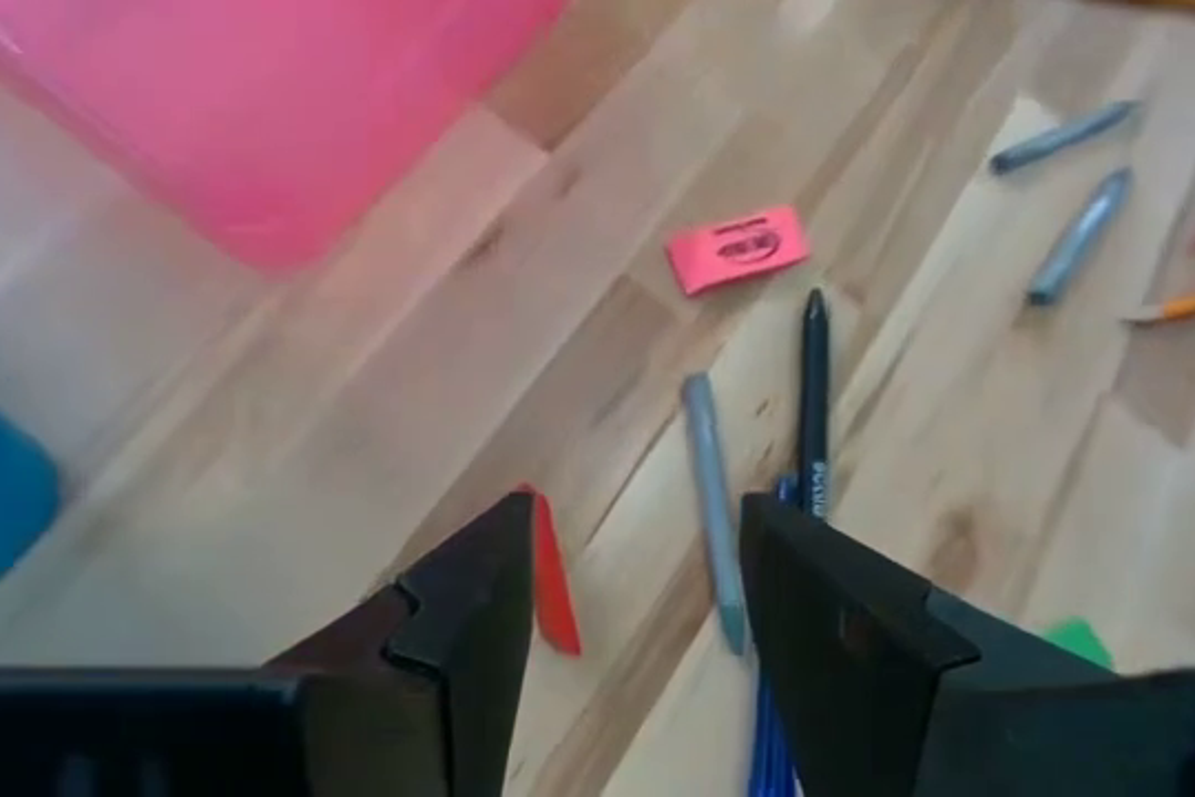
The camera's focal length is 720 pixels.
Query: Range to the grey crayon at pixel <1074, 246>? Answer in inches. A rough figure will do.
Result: 11 in
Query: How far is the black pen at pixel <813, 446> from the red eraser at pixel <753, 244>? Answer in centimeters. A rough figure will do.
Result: 7 cm
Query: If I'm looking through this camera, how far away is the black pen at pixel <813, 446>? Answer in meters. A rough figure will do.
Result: 0.24 m
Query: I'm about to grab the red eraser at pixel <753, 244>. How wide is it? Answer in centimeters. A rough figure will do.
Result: 2 cm
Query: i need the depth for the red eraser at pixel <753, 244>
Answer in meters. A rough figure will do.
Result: 0.26 m
